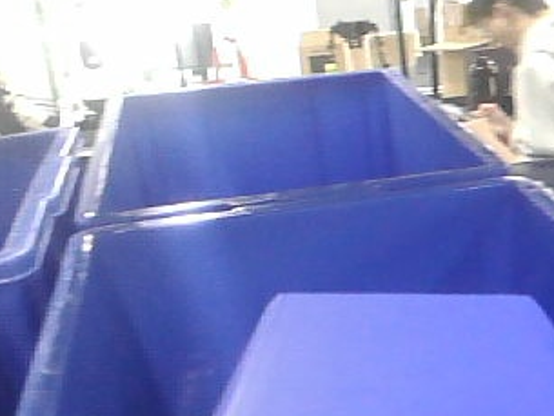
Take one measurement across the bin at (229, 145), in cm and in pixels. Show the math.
Physical size ≈ 34.3 cm
Edges: (94, 162), (449, 119)
Apparent size = √((449 − 94)² + (162 − 119)²) = 358 px
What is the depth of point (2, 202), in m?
0.842
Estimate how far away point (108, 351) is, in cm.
58.1
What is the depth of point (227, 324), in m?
0.694
